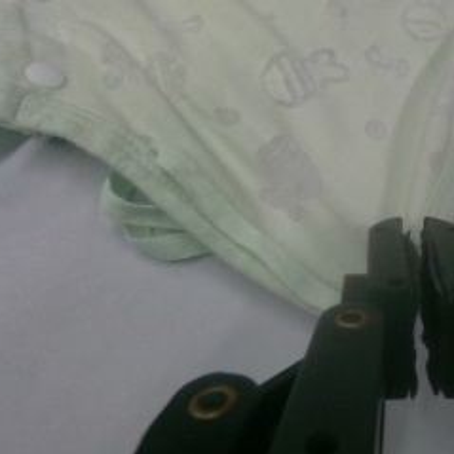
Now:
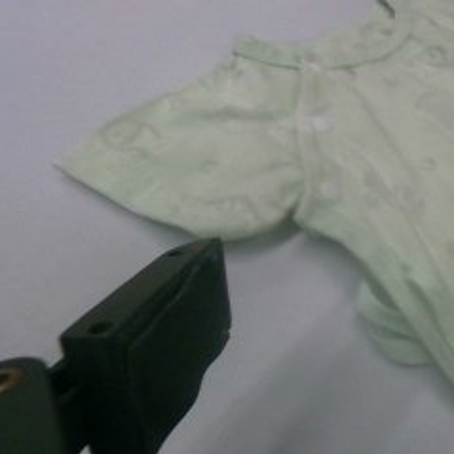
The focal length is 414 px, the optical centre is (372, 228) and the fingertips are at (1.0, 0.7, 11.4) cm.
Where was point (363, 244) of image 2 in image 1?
[97, 134]
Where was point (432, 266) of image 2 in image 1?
[193, 142]
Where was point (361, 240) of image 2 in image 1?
[94, 130]
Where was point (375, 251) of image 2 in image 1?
[113, 140]
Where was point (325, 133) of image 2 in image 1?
[40, 3]
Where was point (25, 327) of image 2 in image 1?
out of view
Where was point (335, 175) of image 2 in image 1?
[53, 55]
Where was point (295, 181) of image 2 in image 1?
out of view
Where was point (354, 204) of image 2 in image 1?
[86, 87]
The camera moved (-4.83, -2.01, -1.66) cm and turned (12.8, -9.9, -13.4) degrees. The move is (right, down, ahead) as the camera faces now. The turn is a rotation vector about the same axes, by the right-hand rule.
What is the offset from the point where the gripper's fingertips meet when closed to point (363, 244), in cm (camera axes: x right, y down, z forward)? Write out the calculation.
Match in image 1: (97, 134)
Lens distortion: small
With the camera's turn undone = (97, 134) rotated by (-12.8, 9.9, 13.4) degrees = (213, 186)
Shift in x = 213 - 363 = -150 px
Pixels from centre = 213 - 372 = -159 px
Depth = (focal length * move right - pixels from centre * move ahead) / shift = (414 * (-4.83) - (-159) * (-1.66)) / (-150) = (-1999.62 - 263.94) / (-150) = -2263.56 / (-150) = 15.1 cm
Right of the camera = (x - centre x) * depth / focal length = (363 - 372) * 15.1 / 414 = -0.3 cm
Down from the camera = (y - centre y) * depth / focal length = (244 - 228) * 15.1 / 414 = 0.6 cm
From the fingertips = (right, down, depth) - fingertips = (-0.3, 0.6, 15.1) - (1.0, 0.7, 11.4) = (-1.3, -0.1, 3.7) cm
Would closing now pinch that exact spot? no
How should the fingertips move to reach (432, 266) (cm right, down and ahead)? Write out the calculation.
Match in image 1: (193, 142)
Lens distortion: small
With the camera's turn undone = (193, 142) rotated by (-12.8, 9.9, 13.4) degrees = (288, 209)
Shift in x = 288 - 432 = -144 px
Pixels from centre = 288 - 372 = -84 px
Depth = (focal length * move right - pixels from centre * move ahead) / shift = (414 * (-4.83) - (-84) * (-1.66)) / (-144) = (-1999.62 - 139.44) / (-144) = -2139.06 / (-144) = 14.9 cm
Right of the camera = (x - centre x) * depth / focal length = (432 - 372) * 14.9 / 414 = 2.2 cm
Down from the camera = (y - centre y) * depth / focal length = (266 - 228) * 14.9 / 414 = 1.4 cm
From the fingertips = (right, down, depth) - fingertips = (2.2, 1.4, 14.9) - (1.0, 0.7, 11.4) = (1.2, 0.7, 3.5) cm
Would closing now pinch that exact spot? no
